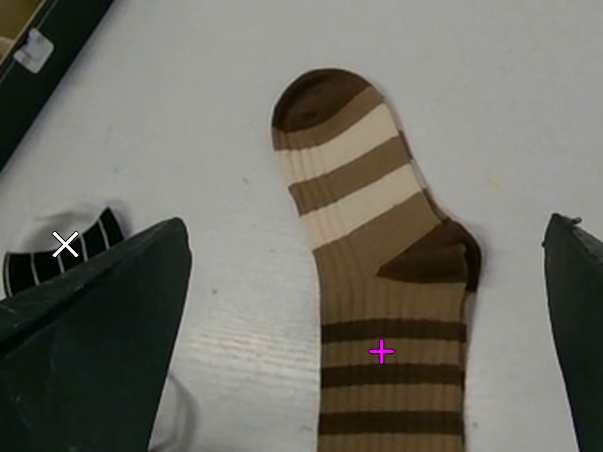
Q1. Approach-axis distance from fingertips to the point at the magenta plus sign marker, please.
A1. 8.0 cm

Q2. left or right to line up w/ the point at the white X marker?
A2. left

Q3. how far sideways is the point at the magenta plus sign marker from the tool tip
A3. right: 0.1 cm

